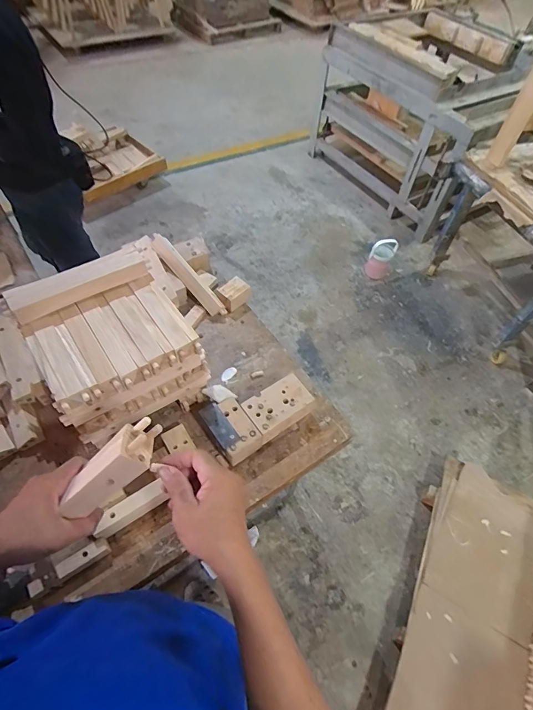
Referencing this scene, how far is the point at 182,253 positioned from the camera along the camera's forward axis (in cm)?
98.5

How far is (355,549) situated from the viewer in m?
1.409

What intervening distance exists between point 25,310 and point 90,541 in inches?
16.31

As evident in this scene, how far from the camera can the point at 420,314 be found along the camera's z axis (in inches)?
82.53

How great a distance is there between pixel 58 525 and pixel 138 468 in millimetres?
110

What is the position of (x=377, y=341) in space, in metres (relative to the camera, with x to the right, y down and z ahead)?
(0.584, -0.068, 1.987)

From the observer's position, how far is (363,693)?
1183 mm

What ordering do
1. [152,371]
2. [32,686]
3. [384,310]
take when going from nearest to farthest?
[32,686]
[152,371]
[384,310]

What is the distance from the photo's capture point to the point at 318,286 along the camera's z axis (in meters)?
2.138

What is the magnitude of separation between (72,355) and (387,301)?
72.39 inches

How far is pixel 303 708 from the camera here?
0.326m

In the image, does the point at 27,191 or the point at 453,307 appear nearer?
the point at 27,191

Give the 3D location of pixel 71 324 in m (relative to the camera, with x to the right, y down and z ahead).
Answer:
(-0.355, -0.056, 0.690)

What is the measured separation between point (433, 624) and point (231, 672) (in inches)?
42.10

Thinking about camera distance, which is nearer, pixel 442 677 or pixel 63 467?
pixel 63 467

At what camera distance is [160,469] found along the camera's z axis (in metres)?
0.438

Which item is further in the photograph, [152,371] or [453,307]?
[453,307]

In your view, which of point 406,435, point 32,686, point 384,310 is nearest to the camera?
point 32,686

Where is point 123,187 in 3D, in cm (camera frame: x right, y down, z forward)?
(-88.2, -103.7, 233.8)

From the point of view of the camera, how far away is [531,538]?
1339mm

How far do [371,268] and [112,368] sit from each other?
1.900 m

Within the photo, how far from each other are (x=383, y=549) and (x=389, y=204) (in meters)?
2.049

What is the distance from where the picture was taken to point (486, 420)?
1.739m
